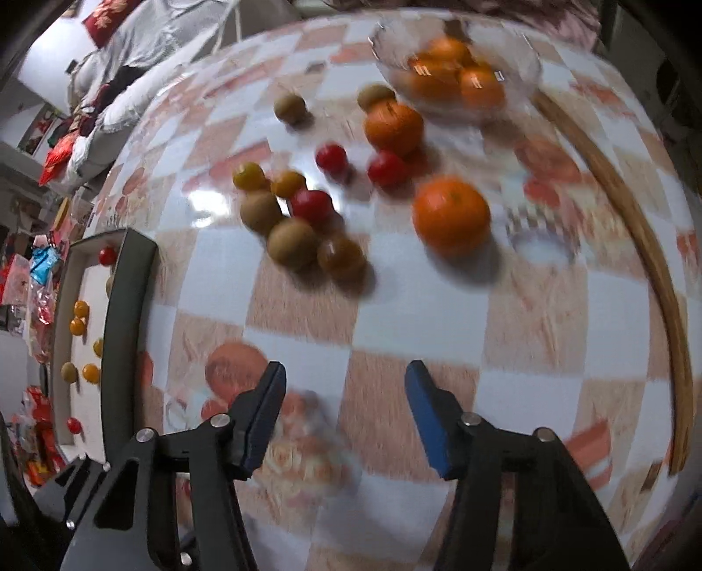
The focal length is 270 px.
Judging from the image, how far is the spot at pixel [337, 272] from the spot at pixel [456, 287]?
a. 0.06 m
b. 0.10 m
c. 0.04 m
d. 0.16 m
a
Tell me the distance from the viewpoint to the spot at pixel [263, 392].
a. 0.09 m
b. 0.43 m
c. 0.20 m
a
Pick the nearer of the spot at pixel [456, 287] and the spot at pixel [241, 298].
a. the spot at pixel [456, 287]
b. the spot at pixel [241, 298]
a
How far off is the spot at pixel [301, 355] from whoever took this picture?
a. 0.14 m
b. 0.31 m
a
The spot at pixel [463, 401] — depth?
a. 0.08 m
b. 0.12 m
b
